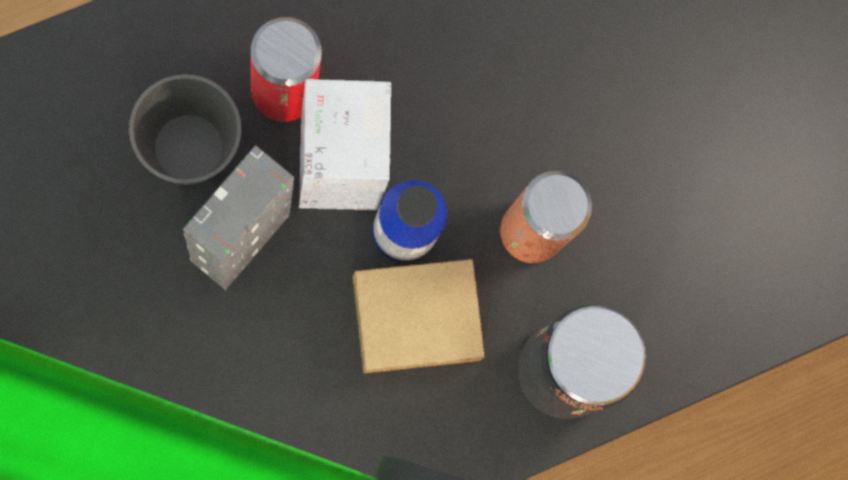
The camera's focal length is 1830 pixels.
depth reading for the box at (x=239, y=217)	1.31 m
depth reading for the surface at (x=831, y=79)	1.55 m
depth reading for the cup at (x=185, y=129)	1.49 m
